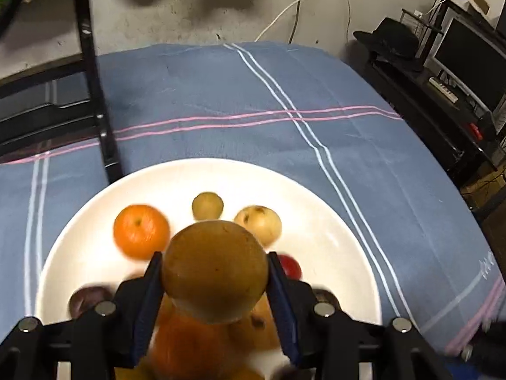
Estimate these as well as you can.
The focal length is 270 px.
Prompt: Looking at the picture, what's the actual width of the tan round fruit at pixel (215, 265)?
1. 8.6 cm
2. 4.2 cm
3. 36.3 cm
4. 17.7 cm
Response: 2

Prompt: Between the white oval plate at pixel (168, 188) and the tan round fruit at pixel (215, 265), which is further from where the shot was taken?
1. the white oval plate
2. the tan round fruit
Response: 1

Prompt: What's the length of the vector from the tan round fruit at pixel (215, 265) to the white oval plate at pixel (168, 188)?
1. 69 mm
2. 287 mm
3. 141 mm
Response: 3

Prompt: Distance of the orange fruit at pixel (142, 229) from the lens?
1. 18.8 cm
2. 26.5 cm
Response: 1

